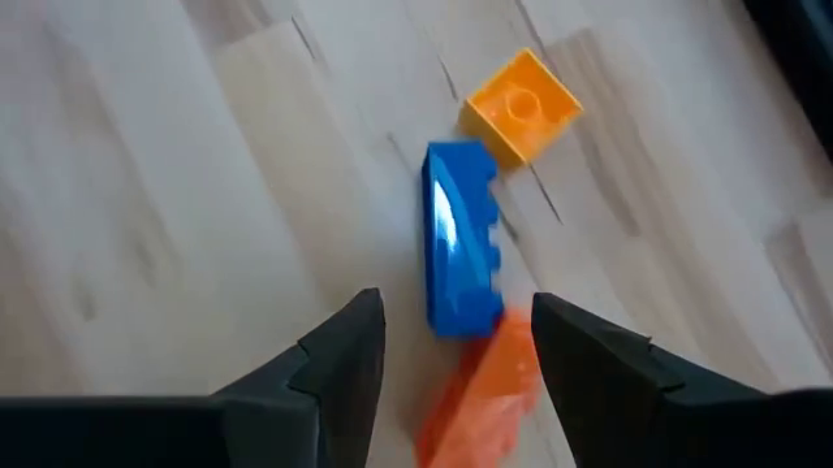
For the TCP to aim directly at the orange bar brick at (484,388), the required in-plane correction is 0.010 meters to the right and 0.040 meters down.
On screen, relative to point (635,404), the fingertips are higher.
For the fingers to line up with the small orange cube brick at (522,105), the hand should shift 0.027 meters to the right.
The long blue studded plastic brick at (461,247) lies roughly 0.037 meters from the fingertips.
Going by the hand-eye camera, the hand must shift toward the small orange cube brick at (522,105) up.
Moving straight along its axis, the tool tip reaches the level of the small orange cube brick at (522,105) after 0.073 meters.
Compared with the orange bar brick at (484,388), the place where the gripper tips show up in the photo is higher.
